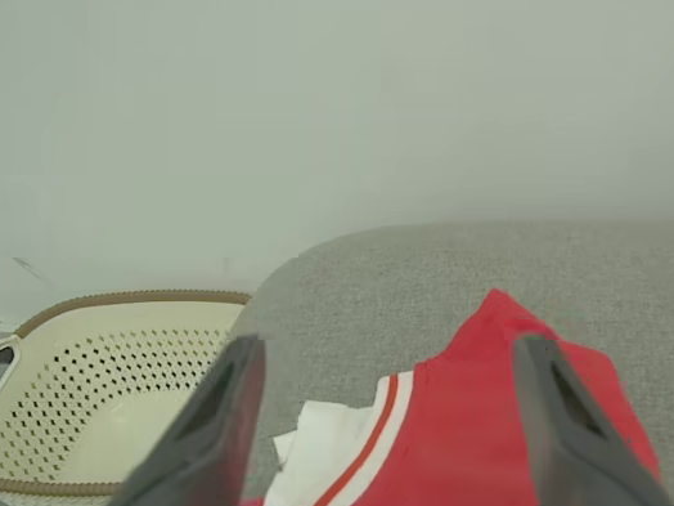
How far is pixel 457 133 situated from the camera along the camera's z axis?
1.391 feet

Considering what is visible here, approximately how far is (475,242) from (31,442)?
1.629 feet

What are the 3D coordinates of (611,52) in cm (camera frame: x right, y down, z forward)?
(16.2, -11.9, 36.9)

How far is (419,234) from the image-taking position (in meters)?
0.33

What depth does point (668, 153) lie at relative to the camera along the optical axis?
0.40 m

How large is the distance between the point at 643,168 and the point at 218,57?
0.29 metres

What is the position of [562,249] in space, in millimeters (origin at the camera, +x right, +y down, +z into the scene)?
(106, -2, 293)

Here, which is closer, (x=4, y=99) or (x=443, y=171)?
(x=443, y=171)

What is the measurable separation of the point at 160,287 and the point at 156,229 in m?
0.07

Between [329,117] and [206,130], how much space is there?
0.314ft

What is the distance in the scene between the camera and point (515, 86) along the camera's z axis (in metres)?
0.40

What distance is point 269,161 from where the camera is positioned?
47.6 cm

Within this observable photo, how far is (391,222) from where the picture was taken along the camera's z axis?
1.577ft

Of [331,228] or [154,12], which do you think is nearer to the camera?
[154,12]

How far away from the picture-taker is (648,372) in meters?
0.22

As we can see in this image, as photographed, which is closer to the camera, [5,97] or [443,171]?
[443,171]

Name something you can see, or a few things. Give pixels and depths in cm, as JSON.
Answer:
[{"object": "cream perforated basket", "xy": [99, 412], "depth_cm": 67.2}]

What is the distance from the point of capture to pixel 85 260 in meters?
0.59
